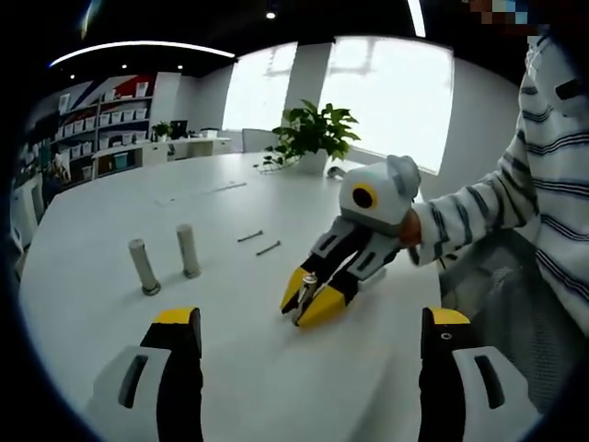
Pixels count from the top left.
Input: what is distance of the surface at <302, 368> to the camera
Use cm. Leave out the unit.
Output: 13.8
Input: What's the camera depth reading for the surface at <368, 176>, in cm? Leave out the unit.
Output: 17.9
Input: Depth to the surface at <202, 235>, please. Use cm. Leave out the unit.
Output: 29.4
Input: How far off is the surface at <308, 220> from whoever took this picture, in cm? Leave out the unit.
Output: 42.1
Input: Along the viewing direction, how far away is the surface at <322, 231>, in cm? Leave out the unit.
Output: 38.3
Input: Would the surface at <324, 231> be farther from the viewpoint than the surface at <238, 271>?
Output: yes
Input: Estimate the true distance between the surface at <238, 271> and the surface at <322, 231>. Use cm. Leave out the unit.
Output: 19.3
